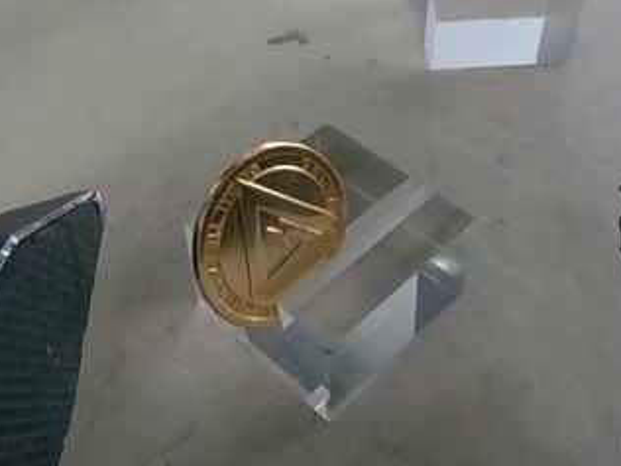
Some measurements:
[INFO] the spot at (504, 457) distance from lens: 11.2 cm.
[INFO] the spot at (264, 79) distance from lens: 17.0 cm.
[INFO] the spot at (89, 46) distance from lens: 17.7 cm.
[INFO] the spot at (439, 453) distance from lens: 11.3 cm.
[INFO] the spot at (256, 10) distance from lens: 18.7 cm.
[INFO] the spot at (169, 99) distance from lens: 16.5 cm.
